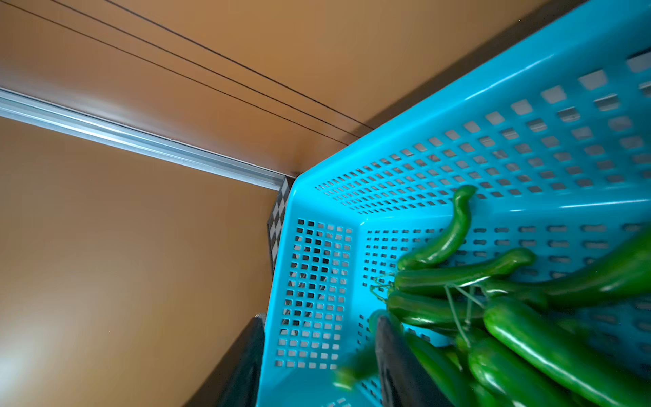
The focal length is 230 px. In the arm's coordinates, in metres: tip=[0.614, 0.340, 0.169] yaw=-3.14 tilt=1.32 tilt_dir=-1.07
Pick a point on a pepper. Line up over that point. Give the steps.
Pepper: pixel (575, 366)
Where the gripper would land: (467, 336)
Gap right in the image: about 0.042 m
Gap up in the image: about -0.012 m
Image right, in the arm's axes = (cos(yaw), sin(yaw)) = (cos(-3.14), sin(-3.14)) = (-1.000, -0.002)
Image up, in the arm's axes = (-sin(yaw), cos(yaw)) = (0.002, -1.000)
Move = gap right * image right + gap up * image up = 0.042 * (-1.000, -0.002) + (-0.012) * (0.002, -1.000) = (-0.042, 0.012) m
Goal = tip + move = (0.614, 0.340) + (-0.042, 0.012) = (0.572, 0.352) m
Length of the move = sqrt((-0.042)^2 + 0.012^2) = 0.044 m
Lined up before moving (within 0.02 m)? 0.044 >= 0.02, so no
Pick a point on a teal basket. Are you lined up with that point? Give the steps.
Teal basket: pixel (536, 130)
Where the gripper would land: (467, 336)
Gap right in the image: about 0.075 m
Gap up in the image: about 0.081 m
Image right, in the arm's axes = (cos(yaw), sin(yaw)) = (cos(-3.14), sin(-3.14)) = (-1.000, -0.002)
Image up, in the arm's axes = (-sin(yaw), cos(yaw)) = (0.002, -1.000)
Move = gap right * image right + gap up * image up = 0.075 * (-1.000, -0.002) + 0.081 * (0.002, -1.000) = (-0.075, -0.081) m
Goal = tip + move = (0.614, 0.340) + (-0.075, -0.081) = (0.539, 0.259) m
Length of the move = sqrt((-0.075)^2 + (-0.081)^2) = 0.110 m
Lined up (within 0.02 m)? 0.110 >= 0.02, so no
